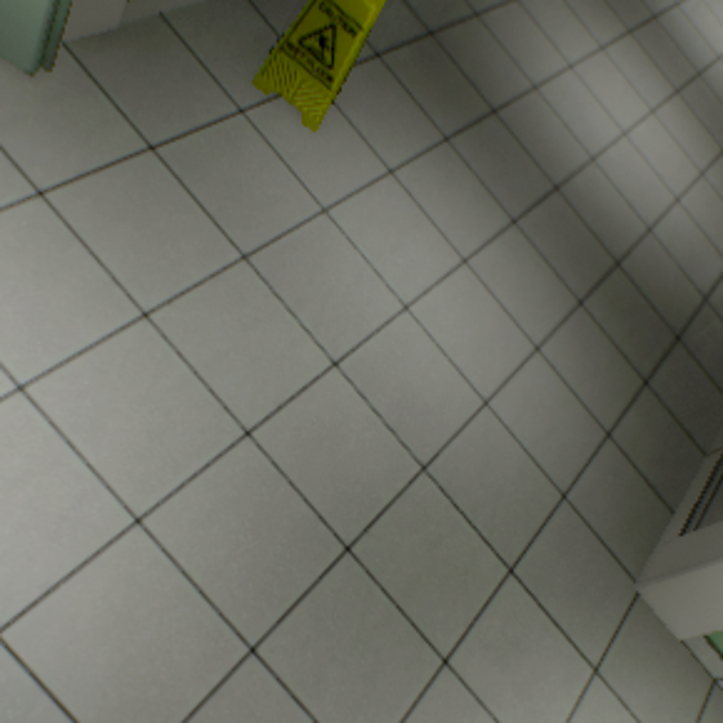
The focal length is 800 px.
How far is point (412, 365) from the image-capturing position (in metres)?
3.16

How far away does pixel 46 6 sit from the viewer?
8.53 feet

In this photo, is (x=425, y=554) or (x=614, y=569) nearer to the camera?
(x=425, y=554)

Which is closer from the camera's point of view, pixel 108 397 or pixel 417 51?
pixel 108 397

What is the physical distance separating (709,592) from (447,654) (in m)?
1.15

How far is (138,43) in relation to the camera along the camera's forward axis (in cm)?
320

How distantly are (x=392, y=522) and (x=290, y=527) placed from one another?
410 millimetres

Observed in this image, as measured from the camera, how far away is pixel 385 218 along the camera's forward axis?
350 cm

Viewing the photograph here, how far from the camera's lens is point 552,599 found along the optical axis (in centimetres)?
295

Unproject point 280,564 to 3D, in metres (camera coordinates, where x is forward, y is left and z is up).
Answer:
(2.40, 0.25, -0.64)

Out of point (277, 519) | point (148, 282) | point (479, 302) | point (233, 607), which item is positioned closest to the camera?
point (233, 607)

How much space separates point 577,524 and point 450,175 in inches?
67.4

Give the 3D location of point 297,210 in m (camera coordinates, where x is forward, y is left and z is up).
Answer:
(3.23, 0.26, 0.55)

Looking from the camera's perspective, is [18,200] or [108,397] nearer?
[108,397]

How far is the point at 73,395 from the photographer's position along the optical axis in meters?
2.31

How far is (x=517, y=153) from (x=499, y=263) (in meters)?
0.81

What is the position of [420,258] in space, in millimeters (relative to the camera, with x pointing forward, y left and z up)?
(3503, -236, 402)

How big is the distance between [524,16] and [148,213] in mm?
3166

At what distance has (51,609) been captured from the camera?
6.44 ft

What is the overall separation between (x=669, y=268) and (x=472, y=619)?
2.72 metres

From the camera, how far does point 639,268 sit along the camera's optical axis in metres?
4.47

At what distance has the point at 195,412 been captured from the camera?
251 centimetres

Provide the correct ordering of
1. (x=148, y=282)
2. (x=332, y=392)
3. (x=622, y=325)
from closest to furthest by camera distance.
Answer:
(x=148, y=282), (x=332, y=392), (x=622, y=325)
